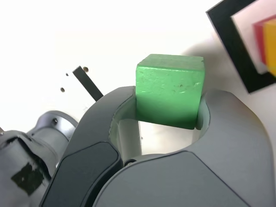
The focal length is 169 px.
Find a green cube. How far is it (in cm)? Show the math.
Position in the image: (170, 91)
Endpoints: (135, 84), (201, 94)
Span in the image = sqrt((201 - 135)^2 + (94 - 84)^2) = 67 px
Actual span: about 3.8 cm
Depth = focal length * actual span / span in the image = 169 * 3.8 / 67 = 9.6 cm
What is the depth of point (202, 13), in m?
0.17
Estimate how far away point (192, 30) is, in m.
0.18
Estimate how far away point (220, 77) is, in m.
0.20
